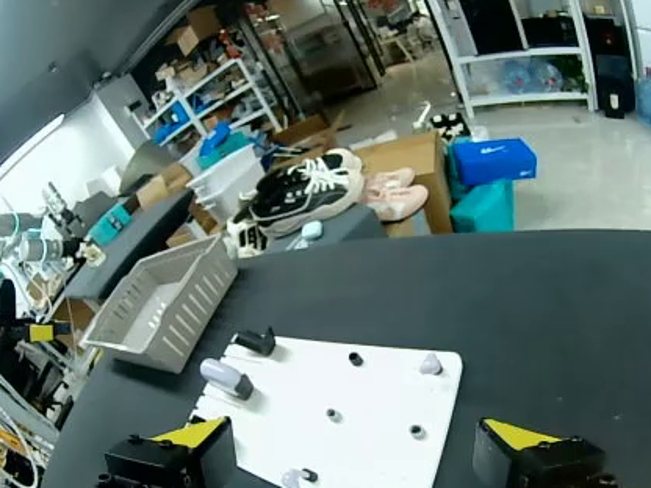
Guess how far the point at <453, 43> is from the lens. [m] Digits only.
2.383
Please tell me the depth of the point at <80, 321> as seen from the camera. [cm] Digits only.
269.4
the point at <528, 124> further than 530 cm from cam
No
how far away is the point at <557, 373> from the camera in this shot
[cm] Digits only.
20.6
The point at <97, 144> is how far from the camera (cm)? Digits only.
402.6
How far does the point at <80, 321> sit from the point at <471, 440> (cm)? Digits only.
370.9
